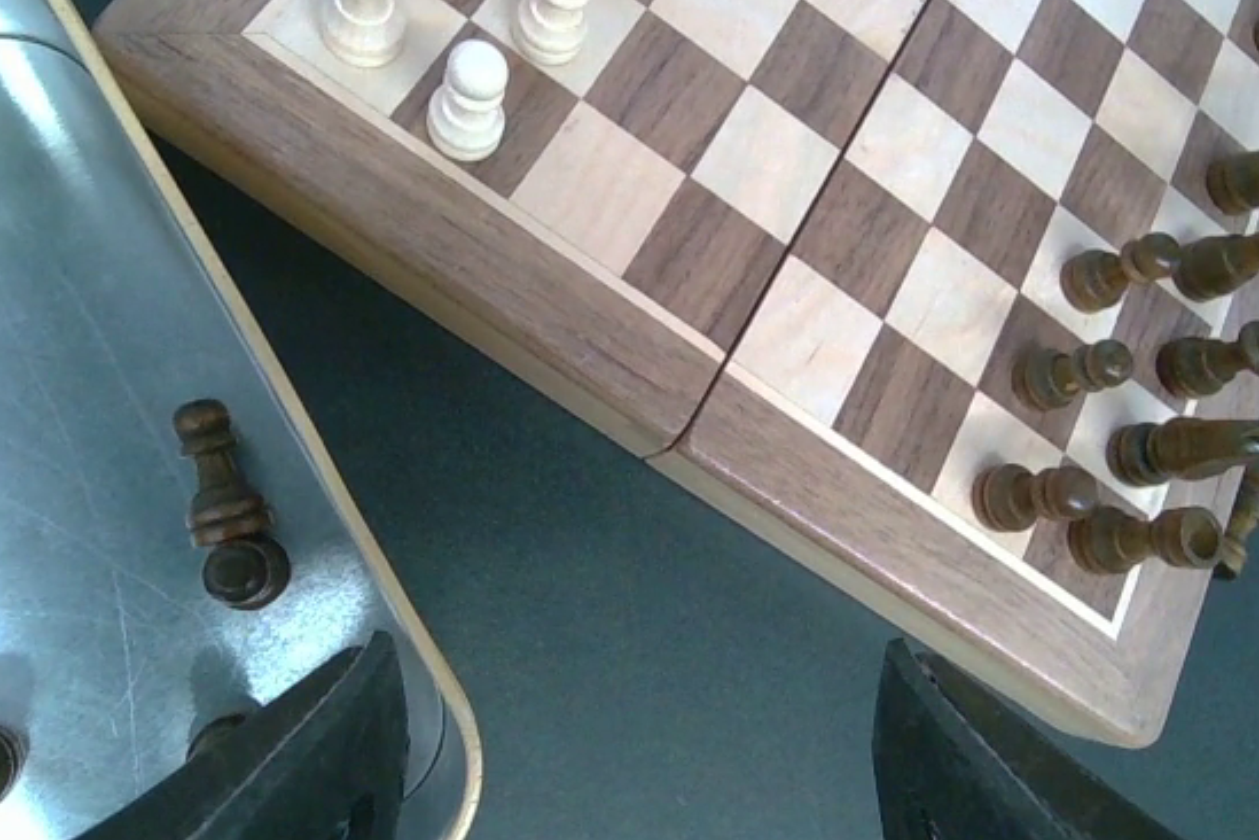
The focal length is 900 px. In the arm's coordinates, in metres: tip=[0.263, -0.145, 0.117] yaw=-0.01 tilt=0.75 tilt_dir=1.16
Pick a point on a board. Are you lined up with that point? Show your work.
Board: pixel (918, 65)
Where the gripper would land if lowered straight down: (477, 645)
Gap right in the picture ≈ 0.104 m
Gap up in the picture ≈ 0.145 m
Picture right, in the arm's axes = (cos(yaw), sin(yaw)) = (cos(-0.01), sin(-0.01)) = (1.000, -0.010)
Picture up, in the arm's axes = (-sin(yaw), cos(yaw)) = (0.010, 1.000)
Move = gap right * picture right + gap up * picture up = 0.104 * (1.000, -0.010) + 0.145 * (0.010, 1.000) = (0.105, 0.144) m
Target = tip + move = (0.263, -0.145) + (0.105, 0.144) = (0.368, -0.001) m
Length of the move = sqrt(0.105^2 + 0.144^2) = 0.178 m
Lined up (within 0.02 m)? 0.178 >= 0.02, so no
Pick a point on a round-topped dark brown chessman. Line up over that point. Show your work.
Round-topped dark brown chessman: pixel (1111, 540)
Where the gripper would land if lowered straight down: (477, 645)
Gap right in the picture ≈ 0.142 m
Gap up in the picture ≈ 0.023 m
Picture right, in the arm's axes = (cos(yaw), sin(yaw)) = (cos(-0.01), sin(-0.01)) = (1.000, -0.010)
Picture up, in the arm's axes = (-sin(yaw), cos(yaw)) = (0.010, 1.000)
Move = gap right * picture right + gap up * picture up = 0.142 * (1.000, -0.010) + 0.023 * (0.010, 1.000) = (0.142, 0.022) m
Target = tip + move = (0.263, -0.145) + (0.142, 0.022) = (0.405, -0.123) m
Length of the move = sqrt(0.142^2 + 0.022^2) = 0.144 m
Lined up already (within 0.02 m)? 0.144 >= 0.02, so no
